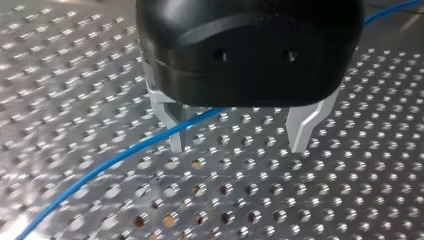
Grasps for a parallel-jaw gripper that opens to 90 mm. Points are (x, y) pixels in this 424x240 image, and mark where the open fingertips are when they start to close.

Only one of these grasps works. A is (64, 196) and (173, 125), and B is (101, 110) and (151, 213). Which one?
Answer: A

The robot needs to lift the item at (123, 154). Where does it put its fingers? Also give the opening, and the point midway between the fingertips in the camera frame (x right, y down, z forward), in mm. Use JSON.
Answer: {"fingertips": [[58, 185], [179, 132]], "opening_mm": 88, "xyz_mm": [-65, 19, 215]}

